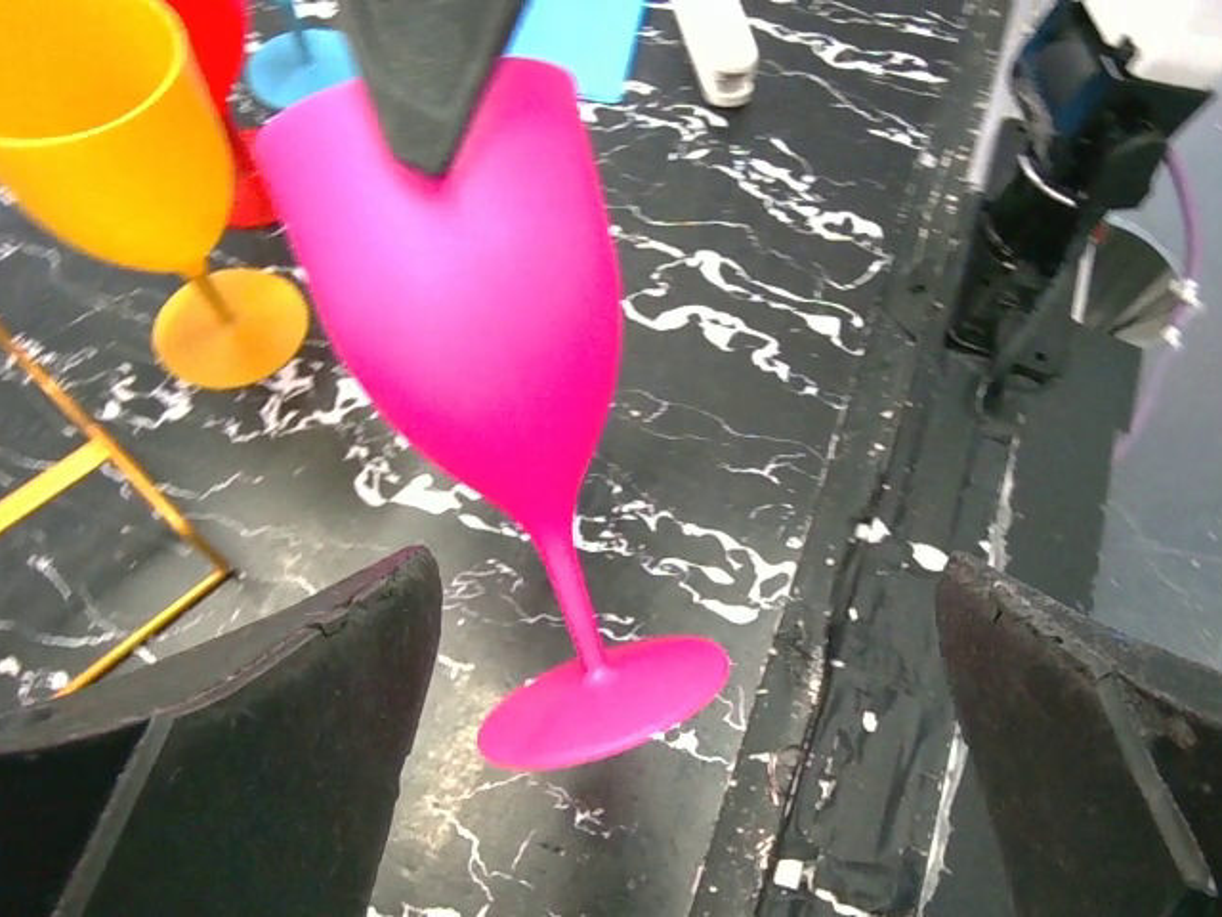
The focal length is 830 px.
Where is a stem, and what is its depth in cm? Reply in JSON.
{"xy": [554, 543], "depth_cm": 22.6}
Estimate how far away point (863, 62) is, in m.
0.577
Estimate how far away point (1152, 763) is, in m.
0.078
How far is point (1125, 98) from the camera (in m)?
0.378
